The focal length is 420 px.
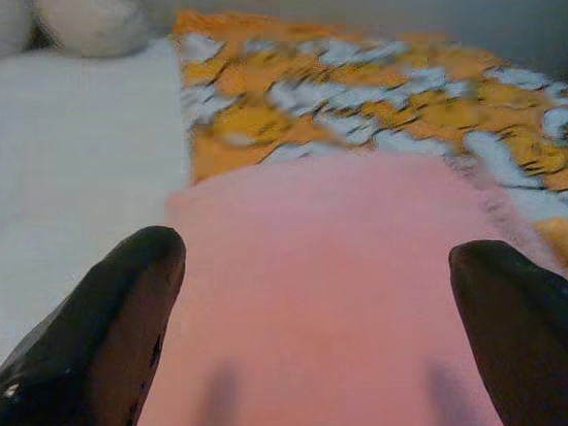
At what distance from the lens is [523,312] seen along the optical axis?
2.99 inches

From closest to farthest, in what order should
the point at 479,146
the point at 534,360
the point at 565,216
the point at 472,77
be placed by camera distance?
the point at 534,360 < the point at 565,216 < the point at 479,146 < the point at 472,77

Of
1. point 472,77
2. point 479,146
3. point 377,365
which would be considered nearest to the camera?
point 377,365

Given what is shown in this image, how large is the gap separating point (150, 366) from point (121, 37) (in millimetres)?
870

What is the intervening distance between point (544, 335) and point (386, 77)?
74.8 cm

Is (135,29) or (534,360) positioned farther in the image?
(135,29)

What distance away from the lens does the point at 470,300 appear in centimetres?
9.6

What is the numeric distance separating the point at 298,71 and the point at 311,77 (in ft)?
0.11

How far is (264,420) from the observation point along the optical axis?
15.3 cm

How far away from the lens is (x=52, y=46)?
2.791 feet

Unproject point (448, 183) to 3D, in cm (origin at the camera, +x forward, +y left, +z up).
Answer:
(25.2, -9.9, 1.8)

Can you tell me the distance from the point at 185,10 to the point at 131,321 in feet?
3.47

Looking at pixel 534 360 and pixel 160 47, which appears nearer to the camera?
pixel 534 360

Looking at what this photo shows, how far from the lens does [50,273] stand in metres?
0.37

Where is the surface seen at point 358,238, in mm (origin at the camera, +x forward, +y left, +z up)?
(215, -38, -13)

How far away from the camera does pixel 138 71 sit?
778 millimetres

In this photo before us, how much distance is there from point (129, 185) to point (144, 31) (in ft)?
1.69

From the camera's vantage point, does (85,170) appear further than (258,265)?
Yes

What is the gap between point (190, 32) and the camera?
89.8cm

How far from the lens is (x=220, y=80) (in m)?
0.72

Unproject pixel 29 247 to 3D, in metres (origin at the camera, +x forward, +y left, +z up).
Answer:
(0.398, 0.242, -0.032)

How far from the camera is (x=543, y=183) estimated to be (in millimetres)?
486

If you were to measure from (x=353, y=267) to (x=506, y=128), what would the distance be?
0.51 metres
